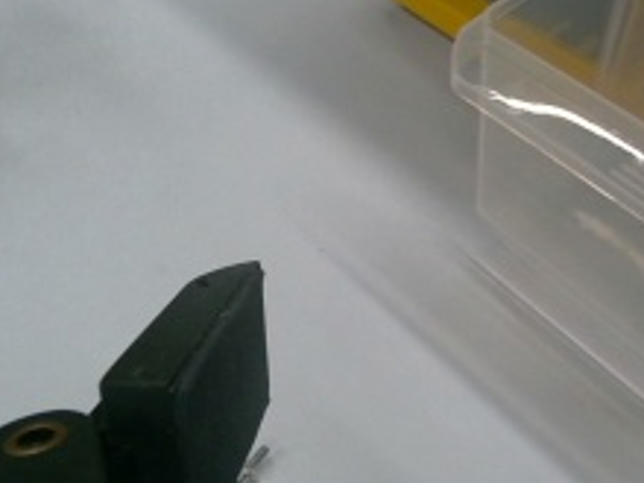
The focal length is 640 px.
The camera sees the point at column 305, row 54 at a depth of 31.9 centimeters.
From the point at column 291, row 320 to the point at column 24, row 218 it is 12.7 centimeters.
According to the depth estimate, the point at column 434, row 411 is 20.8 centimeters from the camera.
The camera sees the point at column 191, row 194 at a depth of 27.8 centimeters.
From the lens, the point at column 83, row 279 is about 26.1 centimeters away.
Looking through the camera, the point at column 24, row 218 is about 28.3 centimeters away.
